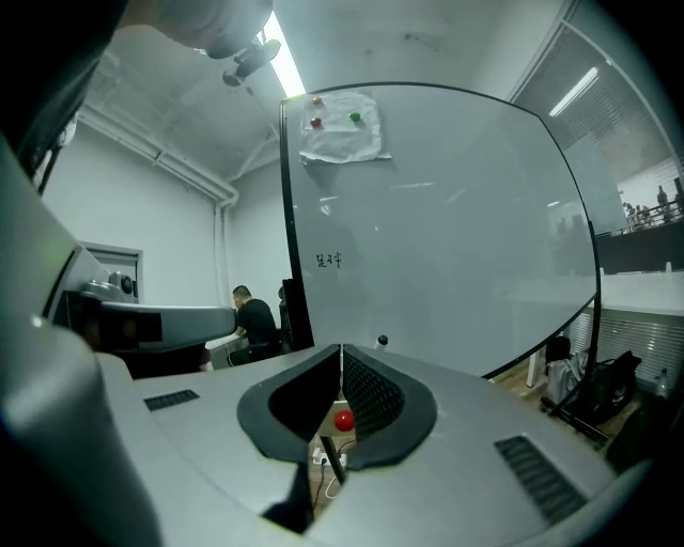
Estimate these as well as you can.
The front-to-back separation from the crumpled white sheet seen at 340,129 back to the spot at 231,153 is 1669 millimetres.
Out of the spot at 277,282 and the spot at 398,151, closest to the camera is the spot at 398,151.
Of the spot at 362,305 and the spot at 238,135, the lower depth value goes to the spot at 362,305.
